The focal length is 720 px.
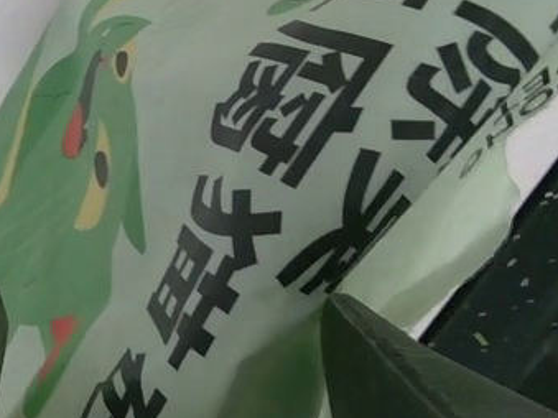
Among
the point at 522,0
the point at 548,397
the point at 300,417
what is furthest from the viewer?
the point at 548,397

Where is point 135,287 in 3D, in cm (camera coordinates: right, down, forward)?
(-2.8, 1.5, 13.4)

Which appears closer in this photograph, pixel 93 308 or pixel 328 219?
pixel 328 219

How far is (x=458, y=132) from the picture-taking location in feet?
0.372

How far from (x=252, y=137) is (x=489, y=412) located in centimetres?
6.0

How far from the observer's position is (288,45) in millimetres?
131

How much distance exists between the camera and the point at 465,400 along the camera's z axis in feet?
0.299

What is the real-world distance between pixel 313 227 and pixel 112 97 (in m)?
0.069

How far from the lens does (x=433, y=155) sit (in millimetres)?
114

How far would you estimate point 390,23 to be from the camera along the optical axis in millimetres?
118

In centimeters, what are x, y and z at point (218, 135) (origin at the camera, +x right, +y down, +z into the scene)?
(-1.2, -1.3, 13.2)

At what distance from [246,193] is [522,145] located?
24.7 cm

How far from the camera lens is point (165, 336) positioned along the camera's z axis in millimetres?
124

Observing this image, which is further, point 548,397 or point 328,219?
point 548,397

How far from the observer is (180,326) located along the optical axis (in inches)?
4.84

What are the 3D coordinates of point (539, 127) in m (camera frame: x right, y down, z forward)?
(0.115, -0.036, 0.339)

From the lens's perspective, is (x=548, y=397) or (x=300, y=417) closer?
(x=300, y=417)

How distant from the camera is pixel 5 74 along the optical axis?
25.5 centimetres

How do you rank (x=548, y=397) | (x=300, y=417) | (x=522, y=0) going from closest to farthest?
(x=522, y=0) → (x=300, y=417) → (x=548, y=397)

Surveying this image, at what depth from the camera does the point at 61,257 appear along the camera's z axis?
159 mm

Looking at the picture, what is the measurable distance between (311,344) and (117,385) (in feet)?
0.118

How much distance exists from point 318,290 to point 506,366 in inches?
11.49

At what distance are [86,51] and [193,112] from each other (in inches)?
2.36
